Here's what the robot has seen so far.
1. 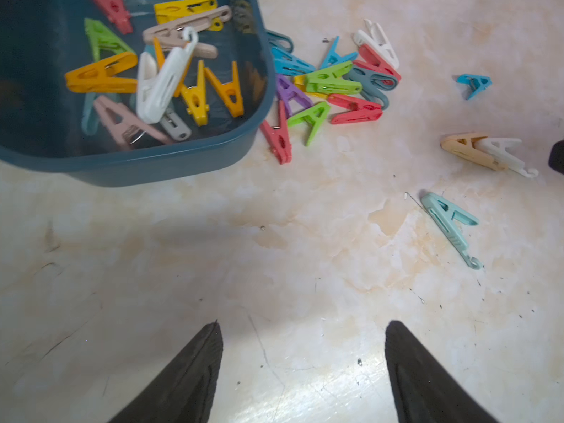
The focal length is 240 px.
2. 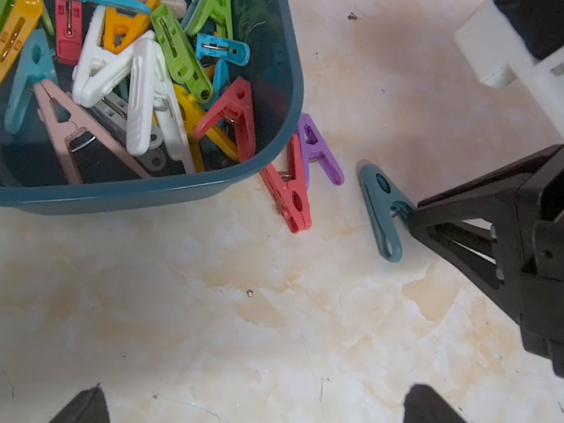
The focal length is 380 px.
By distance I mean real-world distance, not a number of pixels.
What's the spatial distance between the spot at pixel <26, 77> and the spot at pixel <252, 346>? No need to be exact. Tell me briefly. Best guess: 176mm.
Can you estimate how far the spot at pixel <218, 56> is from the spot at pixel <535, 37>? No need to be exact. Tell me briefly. It's about 148mm.
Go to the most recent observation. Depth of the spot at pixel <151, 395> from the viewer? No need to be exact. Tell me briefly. 181mm.
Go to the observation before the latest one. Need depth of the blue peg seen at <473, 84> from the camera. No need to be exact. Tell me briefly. I'd say 276mm.
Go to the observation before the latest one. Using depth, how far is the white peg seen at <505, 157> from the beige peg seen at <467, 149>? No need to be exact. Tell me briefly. Estimated: 51mm.
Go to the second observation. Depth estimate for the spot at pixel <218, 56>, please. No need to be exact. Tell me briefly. Around 215mm.
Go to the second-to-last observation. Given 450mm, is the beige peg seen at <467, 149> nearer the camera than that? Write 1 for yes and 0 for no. 1
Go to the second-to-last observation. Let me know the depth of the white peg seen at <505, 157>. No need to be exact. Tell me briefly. I'd estimate 245mm.
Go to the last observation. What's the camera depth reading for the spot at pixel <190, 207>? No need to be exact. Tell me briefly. The camera is 210mm from the spot at pixel <190, 207>.
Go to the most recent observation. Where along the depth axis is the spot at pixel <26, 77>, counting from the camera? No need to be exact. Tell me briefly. 182mm, roughly.
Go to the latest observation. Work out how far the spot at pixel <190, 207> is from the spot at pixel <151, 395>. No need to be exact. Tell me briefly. About 90mm, straight-line.
